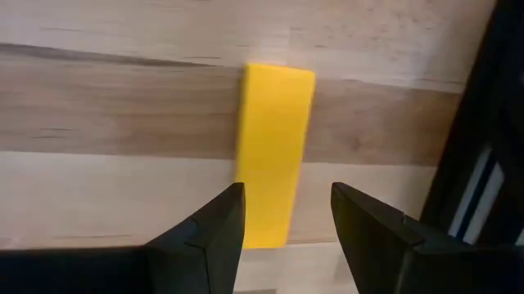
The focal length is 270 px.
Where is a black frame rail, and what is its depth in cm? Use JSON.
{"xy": [491, 164], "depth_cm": 14.2}
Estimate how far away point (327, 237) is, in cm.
16.4
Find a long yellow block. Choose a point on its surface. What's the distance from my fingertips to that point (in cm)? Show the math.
Where the fingertips would meet: at (293, 193), depth ~ 10.9 cm
Long yellow block: at (272, 139), depth ~ 12.6 cm
Ahead = object depth - fingertip depth = 12.6 - 10.9 = 1.7 cm
Right of the fingertips ~ -0.8 cm
Down from the fingertips ~ -2.3 cm
Straight-line distance = sqrt(ahead**2 + right**2 + down**2) = sqrt(1.7**2 + (-0.8)**2 + (-2.3)**2) = 3.0 cm
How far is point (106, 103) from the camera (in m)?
0.114
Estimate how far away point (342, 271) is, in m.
0.178
